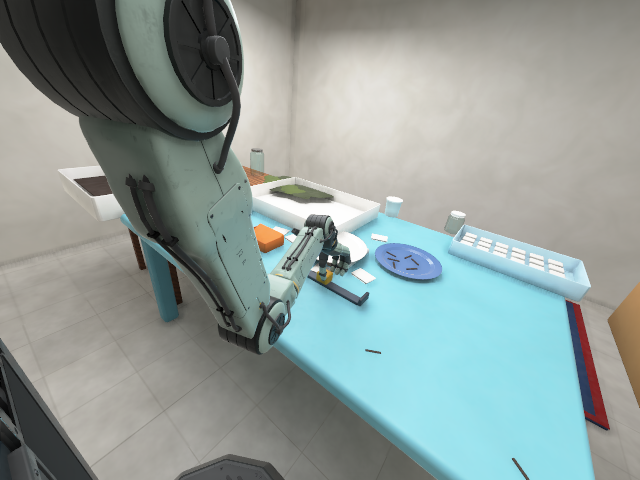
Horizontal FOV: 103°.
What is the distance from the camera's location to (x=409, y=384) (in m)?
0.655

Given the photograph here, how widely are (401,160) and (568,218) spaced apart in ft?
5.262

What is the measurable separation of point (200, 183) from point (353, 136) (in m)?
3.311

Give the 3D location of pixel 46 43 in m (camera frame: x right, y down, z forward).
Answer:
(-0.151, -0.108, 0.142)

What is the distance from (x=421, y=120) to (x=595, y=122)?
4.359ft

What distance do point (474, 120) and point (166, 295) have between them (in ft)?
9.663

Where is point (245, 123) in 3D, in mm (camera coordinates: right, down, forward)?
(-922, -1442, 3185)

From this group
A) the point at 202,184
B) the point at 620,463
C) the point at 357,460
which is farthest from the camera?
the point at 620,463

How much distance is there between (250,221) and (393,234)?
4.012ft

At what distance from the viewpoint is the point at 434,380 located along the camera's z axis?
0.672 metres

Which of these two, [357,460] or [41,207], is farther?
[41,207]

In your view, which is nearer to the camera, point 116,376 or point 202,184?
point 202,184

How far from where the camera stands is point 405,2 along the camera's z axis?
247.0 centimetres

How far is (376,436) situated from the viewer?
3.955 feet

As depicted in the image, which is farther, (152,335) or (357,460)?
(152,335)

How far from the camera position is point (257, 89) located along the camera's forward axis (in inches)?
123.90

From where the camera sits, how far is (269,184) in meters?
1.769

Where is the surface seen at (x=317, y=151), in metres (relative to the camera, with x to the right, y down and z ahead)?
(-0.035, -1.253, 3.643)

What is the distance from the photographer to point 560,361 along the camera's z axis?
0.768 m

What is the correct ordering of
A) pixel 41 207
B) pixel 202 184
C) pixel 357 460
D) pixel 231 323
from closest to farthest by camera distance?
pixel 202 184
pixel 231 323
pixel 357 460
pixel 41 207

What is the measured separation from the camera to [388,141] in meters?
2.991

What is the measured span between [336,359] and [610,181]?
2731mm

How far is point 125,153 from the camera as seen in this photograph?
189 millimetres
